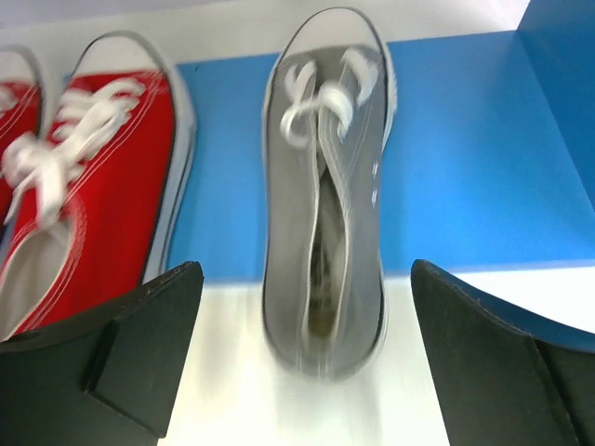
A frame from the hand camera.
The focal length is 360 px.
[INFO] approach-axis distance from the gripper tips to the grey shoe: 3.1 cm.
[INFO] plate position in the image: No plate in view.
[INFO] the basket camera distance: Not visible.
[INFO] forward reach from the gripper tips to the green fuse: Green fuse not found.
